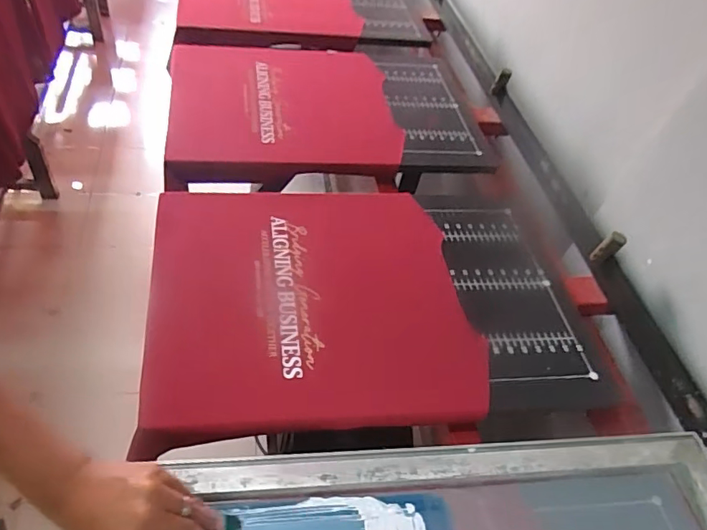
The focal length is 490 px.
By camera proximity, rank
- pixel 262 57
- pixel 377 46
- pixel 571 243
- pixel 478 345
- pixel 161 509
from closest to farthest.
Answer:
pixel 161 509, pixel 478 345, pixel 571 243, pixel 262 57, pixel 377 46

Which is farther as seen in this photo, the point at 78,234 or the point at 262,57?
the point at 78,234

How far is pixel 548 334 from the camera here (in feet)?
2.266

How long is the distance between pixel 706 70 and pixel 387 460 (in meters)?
0.723

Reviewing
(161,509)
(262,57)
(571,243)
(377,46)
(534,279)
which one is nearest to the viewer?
(161,509)

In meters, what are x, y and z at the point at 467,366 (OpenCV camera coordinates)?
(0.142, 0.132, 0.636)

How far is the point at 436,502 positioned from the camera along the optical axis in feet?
1.658

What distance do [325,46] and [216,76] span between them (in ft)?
0.916

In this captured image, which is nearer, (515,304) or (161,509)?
(161,509)

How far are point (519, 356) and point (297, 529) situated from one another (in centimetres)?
36.4

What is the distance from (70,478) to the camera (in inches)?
13.88

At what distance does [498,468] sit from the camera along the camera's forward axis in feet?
1.711

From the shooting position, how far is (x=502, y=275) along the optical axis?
0.752 meters

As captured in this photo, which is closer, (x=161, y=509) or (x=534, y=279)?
(x=161, y=509)

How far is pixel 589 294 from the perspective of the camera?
2.548 ft

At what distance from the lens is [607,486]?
55.8 cm

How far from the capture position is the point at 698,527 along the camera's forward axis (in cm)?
54.3

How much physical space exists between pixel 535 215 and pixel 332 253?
0.443 metres

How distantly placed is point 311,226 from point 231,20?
30.66 inches

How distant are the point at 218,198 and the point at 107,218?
1.192 metres

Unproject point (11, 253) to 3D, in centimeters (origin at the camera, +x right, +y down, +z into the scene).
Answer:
(-118.0, -3.9, 159.4)

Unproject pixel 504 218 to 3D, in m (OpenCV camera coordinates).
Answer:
(0.237, -0.070, 0.838)

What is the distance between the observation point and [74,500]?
0.342 metres
